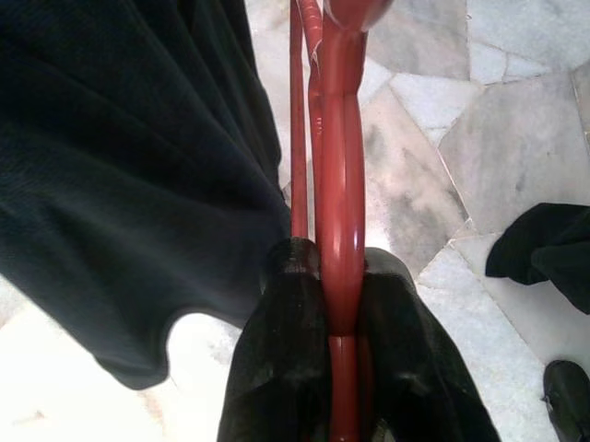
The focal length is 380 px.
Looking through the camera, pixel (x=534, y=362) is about 63.3 centimeters away.
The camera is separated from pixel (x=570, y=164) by 72.3 centimeters.
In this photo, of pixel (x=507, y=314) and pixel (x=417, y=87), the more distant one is pixel (x=417, y=87).
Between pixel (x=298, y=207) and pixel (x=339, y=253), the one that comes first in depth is pixel (x=339, y=253).
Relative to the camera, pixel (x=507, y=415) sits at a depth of 61.7 centimeters.
